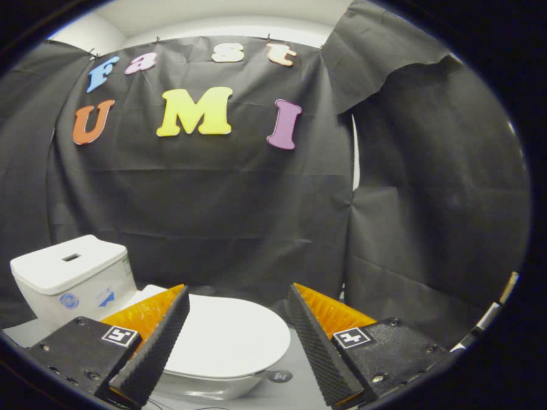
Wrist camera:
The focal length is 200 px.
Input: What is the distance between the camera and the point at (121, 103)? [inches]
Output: 28.9
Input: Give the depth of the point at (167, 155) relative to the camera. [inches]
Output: 34.3
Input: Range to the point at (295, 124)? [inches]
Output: 38.4
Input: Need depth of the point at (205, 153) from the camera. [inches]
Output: 36.0
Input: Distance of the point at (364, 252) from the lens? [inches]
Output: 33.2
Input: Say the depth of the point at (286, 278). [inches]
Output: 44.2
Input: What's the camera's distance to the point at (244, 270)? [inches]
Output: 44.8
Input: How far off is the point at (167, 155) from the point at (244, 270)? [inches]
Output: 34.7
